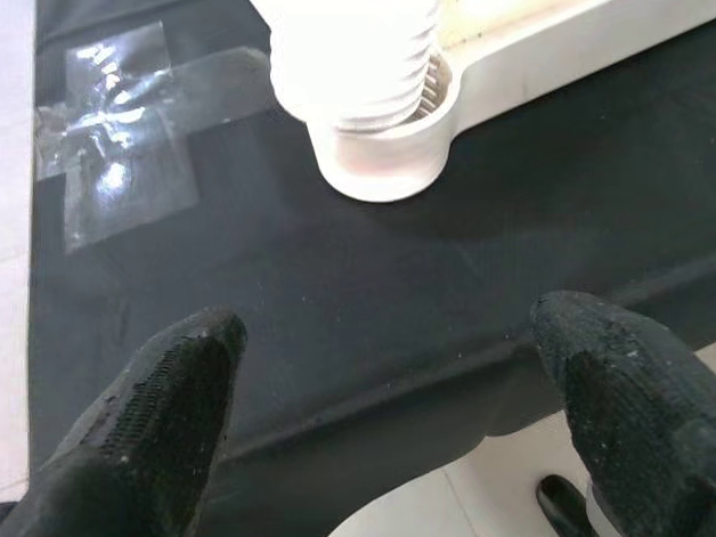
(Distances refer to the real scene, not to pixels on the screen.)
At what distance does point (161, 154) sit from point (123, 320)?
121 millimetres

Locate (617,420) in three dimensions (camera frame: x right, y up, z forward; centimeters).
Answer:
(4.0, -2.3, 7.0)

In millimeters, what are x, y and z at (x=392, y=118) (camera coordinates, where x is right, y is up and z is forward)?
(15, 64, 196)

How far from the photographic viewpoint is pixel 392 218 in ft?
0.85

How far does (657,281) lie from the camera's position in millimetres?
225

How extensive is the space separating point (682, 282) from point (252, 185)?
0.786 feet

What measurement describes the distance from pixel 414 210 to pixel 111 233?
18.7cm

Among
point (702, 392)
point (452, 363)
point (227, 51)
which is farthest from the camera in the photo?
point (227, 51)

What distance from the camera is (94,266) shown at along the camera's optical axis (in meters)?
0.27

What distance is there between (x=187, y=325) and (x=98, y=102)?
13.17 inches

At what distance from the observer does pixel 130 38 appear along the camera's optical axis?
363 millimetres

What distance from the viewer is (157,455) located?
64 millimetres

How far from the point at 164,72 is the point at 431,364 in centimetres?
29.1

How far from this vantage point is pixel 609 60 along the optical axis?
0.923 ft

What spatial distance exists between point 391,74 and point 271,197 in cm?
12.7

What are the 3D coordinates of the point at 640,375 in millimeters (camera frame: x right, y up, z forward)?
(41, -16, 66)

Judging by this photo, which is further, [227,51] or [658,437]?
[227,51]

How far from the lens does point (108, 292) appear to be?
262 mm

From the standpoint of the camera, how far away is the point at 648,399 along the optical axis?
6.4 cm

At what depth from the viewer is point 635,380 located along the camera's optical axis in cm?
6.6

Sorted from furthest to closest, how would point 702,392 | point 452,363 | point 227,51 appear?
point 227,51
point 452,363
point 702,392

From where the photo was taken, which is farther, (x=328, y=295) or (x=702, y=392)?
(x=328, y=295)

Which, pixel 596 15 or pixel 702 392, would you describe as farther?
pixel 596 15
